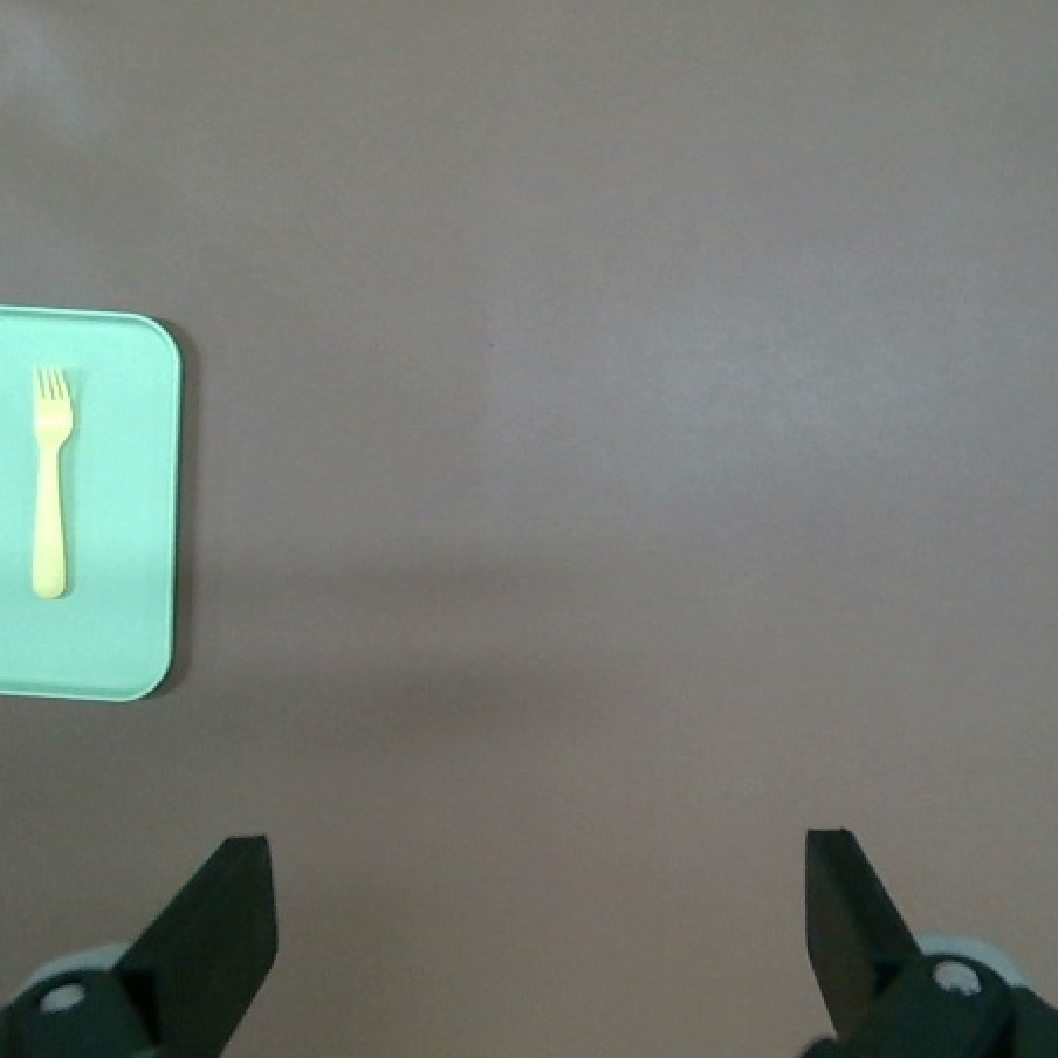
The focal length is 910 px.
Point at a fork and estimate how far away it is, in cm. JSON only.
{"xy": [50, 389], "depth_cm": 61.4}
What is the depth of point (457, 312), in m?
0.61
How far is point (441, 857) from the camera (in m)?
0.64
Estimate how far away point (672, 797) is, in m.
0.63
